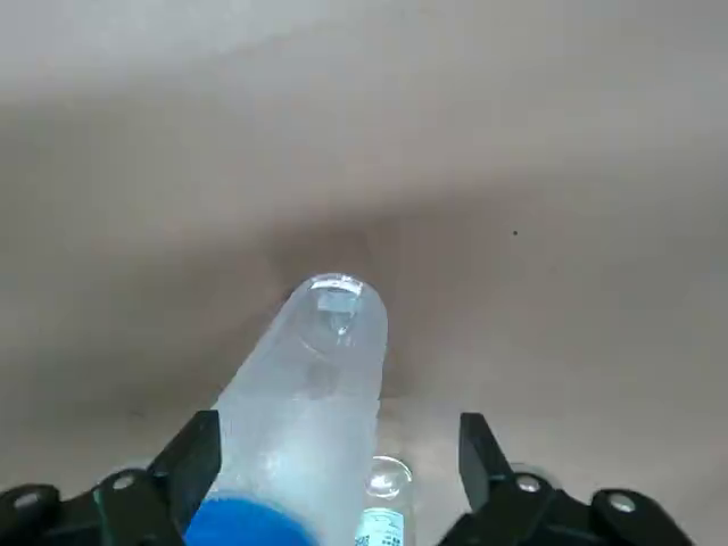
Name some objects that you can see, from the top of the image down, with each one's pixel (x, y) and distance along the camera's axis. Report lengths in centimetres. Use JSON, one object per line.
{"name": "clear plastic tube", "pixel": [298, 418], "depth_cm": 19.0}
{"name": "small glass vial", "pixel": [387, 519], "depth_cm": 36.1}

